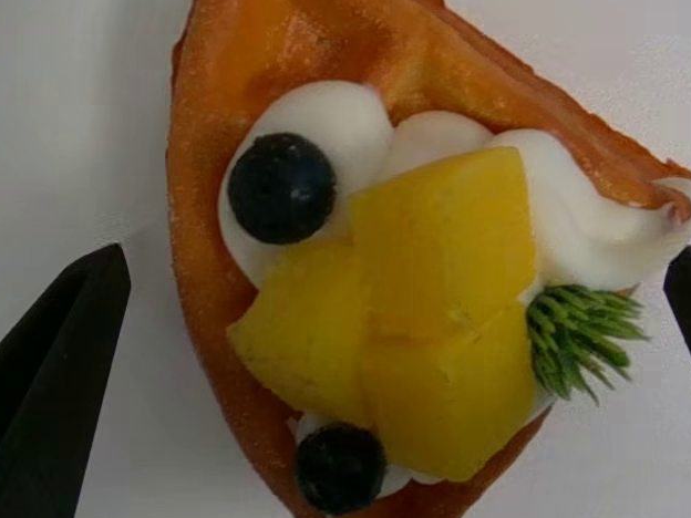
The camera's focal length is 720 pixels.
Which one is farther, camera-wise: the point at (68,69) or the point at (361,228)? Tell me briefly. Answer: the point at (68,69)
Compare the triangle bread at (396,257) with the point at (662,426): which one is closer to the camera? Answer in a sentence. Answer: Pretty sure it's the triangle bread at (396,257).
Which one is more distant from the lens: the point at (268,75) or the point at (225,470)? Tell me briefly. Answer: The point at (225,470), I'd say.
